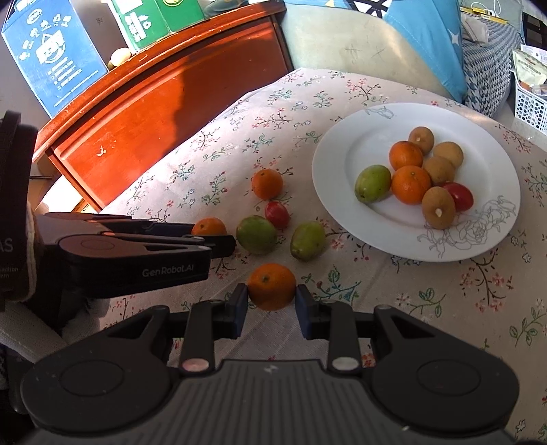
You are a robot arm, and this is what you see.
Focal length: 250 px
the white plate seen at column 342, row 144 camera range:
9.6 inches
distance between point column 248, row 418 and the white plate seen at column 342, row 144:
9.9 inches
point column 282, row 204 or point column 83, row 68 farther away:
point column 83, row 68
